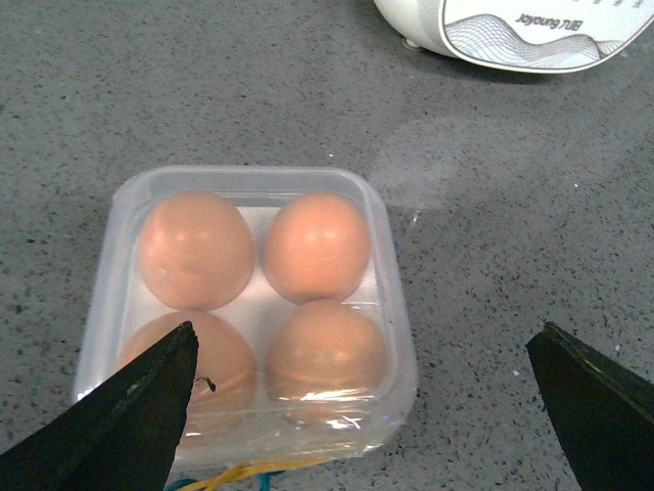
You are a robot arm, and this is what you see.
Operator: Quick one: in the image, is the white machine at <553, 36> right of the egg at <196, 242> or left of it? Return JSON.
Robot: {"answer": "right"}
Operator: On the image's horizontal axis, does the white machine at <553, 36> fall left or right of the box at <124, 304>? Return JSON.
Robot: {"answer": "right"}
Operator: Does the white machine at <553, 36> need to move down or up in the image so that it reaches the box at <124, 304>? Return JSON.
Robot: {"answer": "down"}
